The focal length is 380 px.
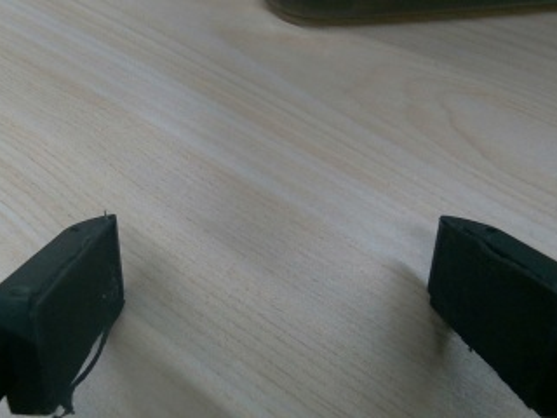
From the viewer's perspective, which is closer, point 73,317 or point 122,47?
point 73,317

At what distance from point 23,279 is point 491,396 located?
0.344ft

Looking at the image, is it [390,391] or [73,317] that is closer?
[73,317]

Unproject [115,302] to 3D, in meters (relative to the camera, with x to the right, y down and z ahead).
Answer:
(-0.040, 0.023, 0.089)

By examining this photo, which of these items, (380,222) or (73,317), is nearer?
(73,317)

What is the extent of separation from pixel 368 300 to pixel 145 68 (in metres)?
0.113

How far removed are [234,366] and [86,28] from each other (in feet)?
0.467

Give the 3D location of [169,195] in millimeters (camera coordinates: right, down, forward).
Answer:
(-33, -4, 114)

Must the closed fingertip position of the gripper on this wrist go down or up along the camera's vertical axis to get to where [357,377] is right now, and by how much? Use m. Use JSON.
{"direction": "down", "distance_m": 0.035}

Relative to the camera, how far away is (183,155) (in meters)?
0.121

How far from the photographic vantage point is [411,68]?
0.487ft

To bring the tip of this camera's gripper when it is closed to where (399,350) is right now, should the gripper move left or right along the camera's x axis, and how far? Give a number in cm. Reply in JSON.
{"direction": "right", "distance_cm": 3.3}

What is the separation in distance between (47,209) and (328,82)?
0.344ft

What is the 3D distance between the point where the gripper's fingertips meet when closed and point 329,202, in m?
0.020

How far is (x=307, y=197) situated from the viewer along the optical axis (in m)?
0.117

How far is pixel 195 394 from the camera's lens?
0.089m

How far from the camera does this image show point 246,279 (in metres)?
0.103

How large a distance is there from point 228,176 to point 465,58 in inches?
4.17

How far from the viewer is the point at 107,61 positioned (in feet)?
0.456

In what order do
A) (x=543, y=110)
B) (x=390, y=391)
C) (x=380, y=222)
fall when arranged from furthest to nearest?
1. (x=543, y=110)
2. (x=380, y=222)
3. (x=390, y=391)

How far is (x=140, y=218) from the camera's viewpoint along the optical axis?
109 millimetres

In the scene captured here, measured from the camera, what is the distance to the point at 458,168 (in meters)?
0.127

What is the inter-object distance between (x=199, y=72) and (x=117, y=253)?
3.34 inches

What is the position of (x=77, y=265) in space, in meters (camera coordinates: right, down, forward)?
(-0.036, 0.010, 0.065)

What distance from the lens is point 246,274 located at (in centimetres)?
10.4

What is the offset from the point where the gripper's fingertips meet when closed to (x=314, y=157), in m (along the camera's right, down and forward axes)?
(0.014, -0.023, 0.012)

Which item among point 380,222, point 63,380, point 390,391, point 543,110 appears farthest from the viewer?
point 543,110
